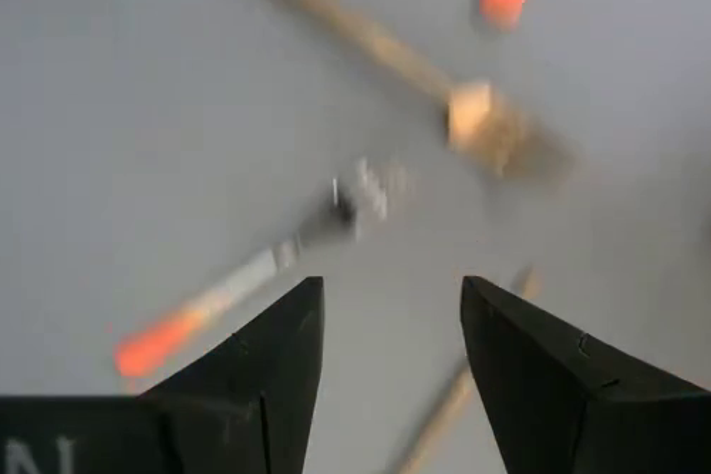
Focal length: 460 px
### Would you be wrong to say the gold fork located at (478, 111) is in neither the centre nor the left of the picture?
no

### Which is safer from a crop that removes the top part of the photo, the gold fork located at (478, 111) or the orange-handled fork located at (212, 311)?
the orange-handled fork

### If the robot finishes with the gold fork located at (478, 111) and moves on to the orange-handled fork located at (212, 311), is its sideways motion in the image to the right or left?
left

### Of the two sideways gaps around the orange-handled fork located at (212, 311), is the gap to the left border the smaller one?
yes

